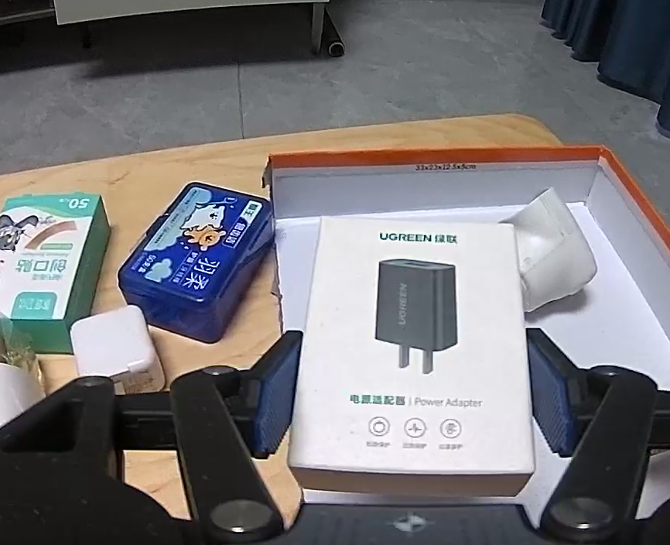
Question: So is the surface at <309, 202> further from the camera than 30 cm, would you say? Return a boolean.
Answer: True

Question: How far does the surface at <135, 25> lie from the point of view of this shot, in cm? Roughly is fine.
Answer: 146

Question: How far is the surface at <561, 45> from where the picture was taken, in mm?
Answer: 1527

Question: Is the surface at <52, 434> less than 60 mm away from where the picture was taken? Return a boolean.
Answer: False

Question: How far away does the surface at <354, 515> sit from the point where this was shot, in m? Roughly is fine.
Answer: 0.06

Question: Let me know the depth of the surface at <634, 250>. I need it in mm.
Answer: 344

